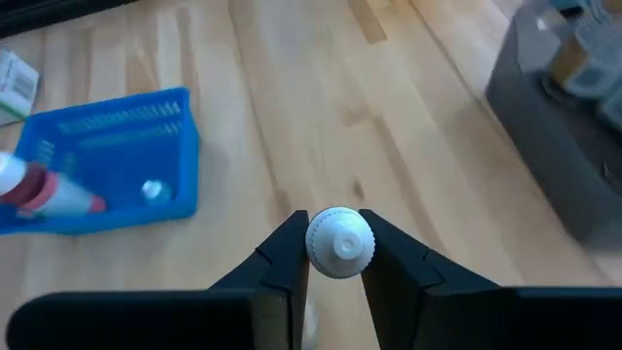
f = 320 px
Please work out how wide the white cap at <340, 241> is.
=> 1.8 centimeters
